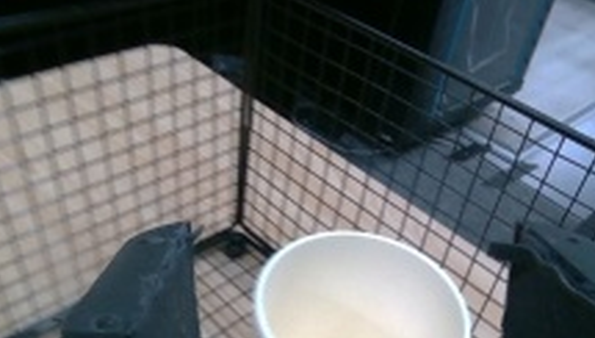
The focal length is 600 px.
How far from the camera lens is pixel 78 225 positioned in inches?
14.87

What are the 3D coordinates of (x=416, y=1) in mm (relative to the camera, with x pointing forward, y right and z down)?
(1345, 259, -360)

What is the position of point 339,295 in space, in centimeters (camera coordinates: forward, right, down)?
(26.1, 1.8, 5.6)

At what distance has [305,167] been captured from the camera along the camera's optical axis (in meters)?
0.447

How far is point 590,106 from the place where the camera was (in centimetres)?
195.3

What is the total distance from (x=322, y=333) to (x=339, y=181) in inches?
7.33

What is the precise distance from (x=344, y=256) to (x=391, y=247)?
20 mm

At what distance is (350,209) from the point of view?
0.420 metres

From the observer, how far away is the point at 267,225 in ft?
1.292

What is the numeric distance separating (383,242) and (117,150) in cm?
26.8

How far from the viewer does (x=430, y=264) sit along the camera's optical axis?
0.771ft

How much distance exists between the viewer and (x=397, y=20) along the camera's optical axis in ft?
4.389

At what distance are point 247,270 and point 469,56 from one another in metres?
1.369

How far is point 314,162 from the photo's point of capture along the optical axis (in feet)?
1.507

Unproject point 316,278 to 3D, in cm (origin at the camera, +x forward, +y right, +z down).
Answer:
(25.4, 0.8, 4.7)

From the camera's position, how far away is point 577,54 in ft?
7.503
